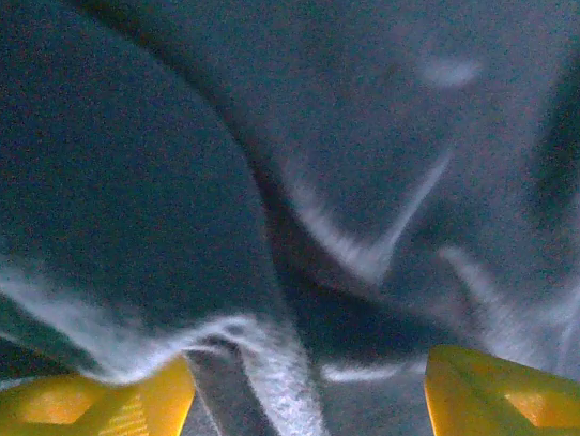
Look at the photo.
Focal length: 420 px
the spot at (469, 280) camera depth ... 4.0 in
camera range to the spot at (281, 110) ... 2.8 in
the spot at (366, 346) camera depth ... 3.9 in
